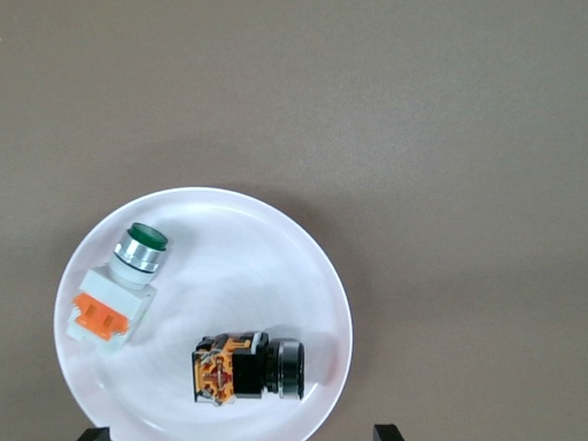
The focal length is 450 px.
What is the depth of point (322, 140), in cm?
26.6
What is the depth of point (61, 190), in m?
0.280
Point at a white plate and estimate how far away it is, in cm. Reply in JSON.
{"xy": [241, 269], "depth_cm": 28.2}
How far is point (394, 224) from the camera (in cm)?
27.4
